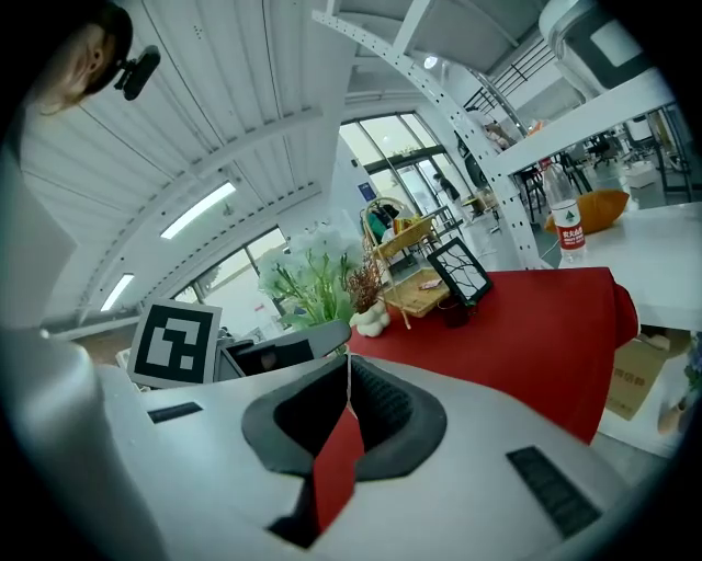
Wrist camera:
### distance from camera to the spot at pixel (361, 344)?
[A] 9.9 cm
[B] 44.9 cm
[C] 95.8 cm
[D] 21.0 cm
B

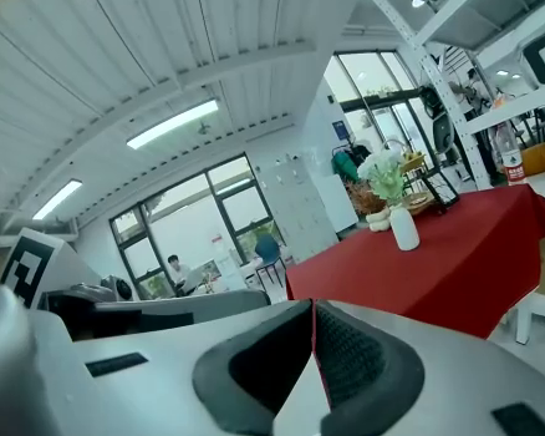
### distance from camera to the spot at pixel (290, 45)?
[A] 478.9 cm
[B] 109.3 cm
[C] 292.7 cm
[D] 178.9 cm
D

